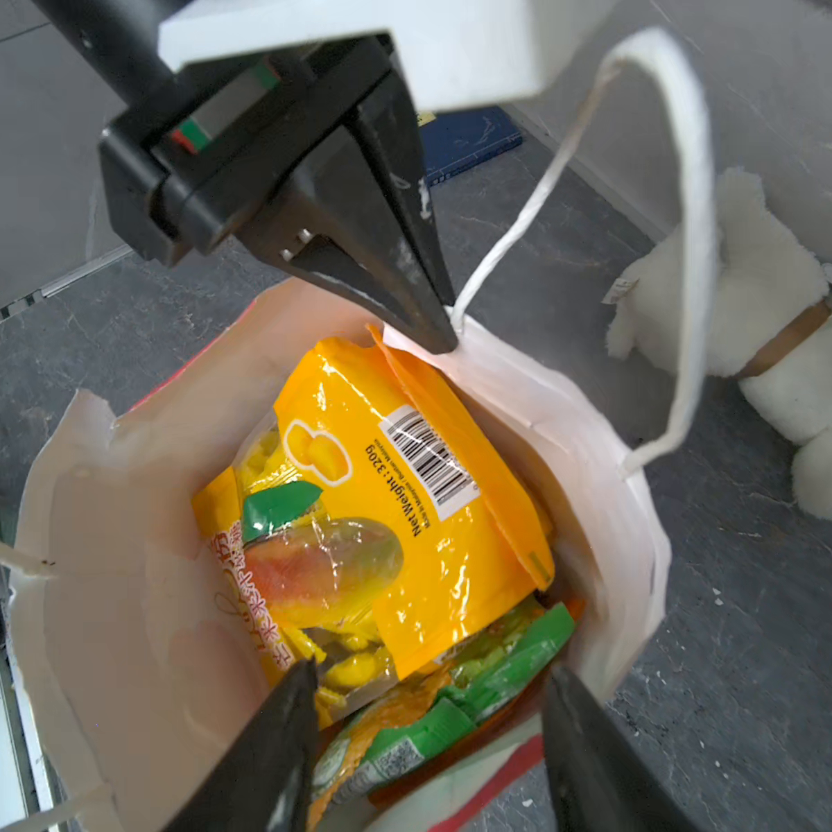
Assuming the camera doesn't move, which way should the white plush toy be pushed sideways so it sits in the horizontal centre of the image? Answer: left
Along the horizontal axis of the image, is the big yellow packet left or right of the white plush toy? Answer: left
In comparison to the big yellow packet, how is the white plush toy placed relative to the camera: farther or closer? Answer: farther
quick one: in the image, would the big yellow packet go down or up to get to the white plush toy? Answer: up
